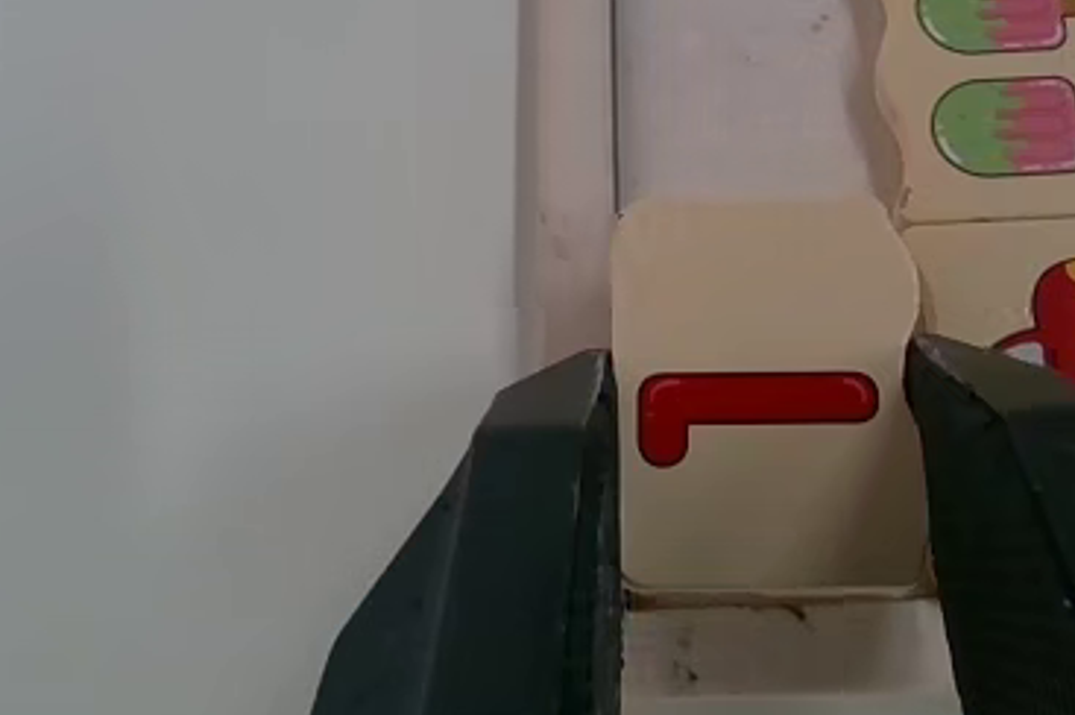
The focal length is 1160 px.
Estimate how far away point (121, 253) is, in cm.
12.1
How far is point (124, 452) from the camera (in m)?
0.113
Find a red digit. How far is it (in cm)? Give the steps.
Location: (672, 399)
Endpoints: (637, 426), (862, 375)
Size in pixels = sqrt((862 - 637)^2 + (426 - 375)^2) = 231 px
Physical size: about 2.1 cm
Depth = focal length * physical size / size in pixels = 1160 * 2.1 / 231 = 10.5 cm
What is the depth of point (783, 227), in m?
0.108
